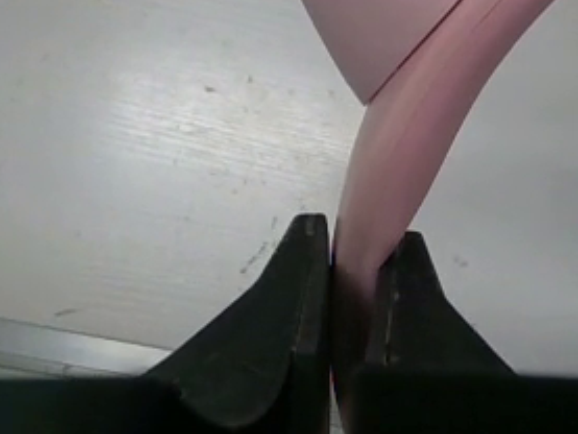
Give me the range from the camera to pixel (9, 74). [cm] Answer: 52.6 centimeters.
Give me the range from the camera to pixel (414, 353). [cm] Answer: 8.9 centimeters.
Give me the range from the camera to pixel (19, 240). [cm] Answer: 52.5 centimeters.
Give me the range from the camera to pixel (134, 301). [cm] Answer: 52.1 centimeters.
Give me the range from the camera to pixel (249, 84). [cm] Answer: 51.5 centimeters.
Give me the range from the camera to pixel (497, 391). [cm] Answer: 3.7 centimeters.
